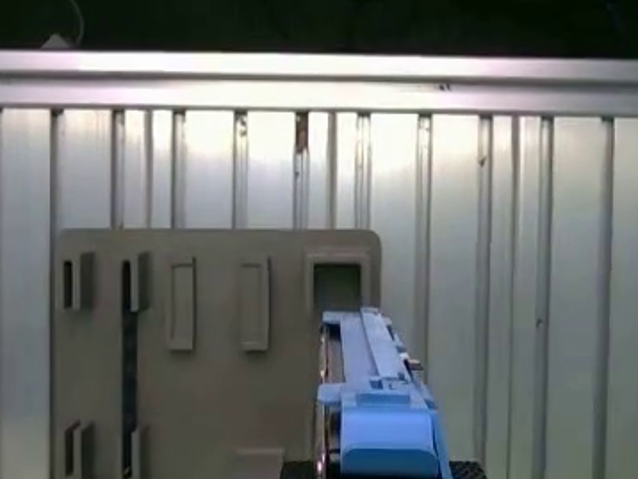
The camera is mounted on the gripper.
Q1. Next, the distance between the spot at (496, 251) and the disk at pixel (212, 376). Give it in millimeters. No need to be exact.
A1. 200mm

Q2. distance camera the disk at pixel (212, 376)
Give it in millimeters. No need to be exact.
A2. 457mm

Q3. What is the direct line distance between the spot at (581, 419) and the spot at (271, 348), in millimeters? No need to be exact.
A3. 210mm

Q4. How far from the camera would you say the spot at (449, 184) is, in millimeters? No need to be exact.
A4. 460mm

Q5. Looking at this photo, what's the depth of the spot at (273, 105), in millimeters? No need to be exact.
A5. 458mm

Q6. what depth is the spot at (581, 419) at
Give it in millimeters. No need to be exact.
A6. 466mm

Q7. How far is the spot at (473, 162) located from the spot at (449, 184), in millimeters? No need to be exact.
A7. 21mm

